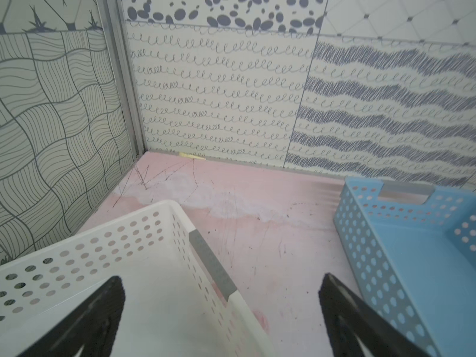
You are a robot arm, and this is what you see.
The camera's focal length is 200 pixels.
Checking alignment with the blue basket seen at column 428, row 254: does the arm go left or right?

Right.

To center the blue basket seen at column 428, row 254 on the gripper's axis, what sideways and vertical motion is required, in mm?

332 mm right, 165 mm down.

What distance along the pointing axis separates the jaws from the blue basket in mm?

168 mm.

